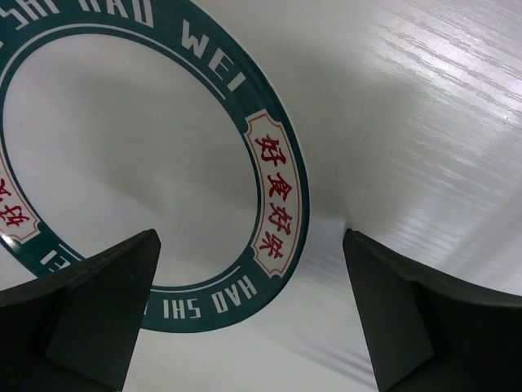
Straight-line range from the fingertips to the lettered plate seen at (277,156): 4.3 cm.
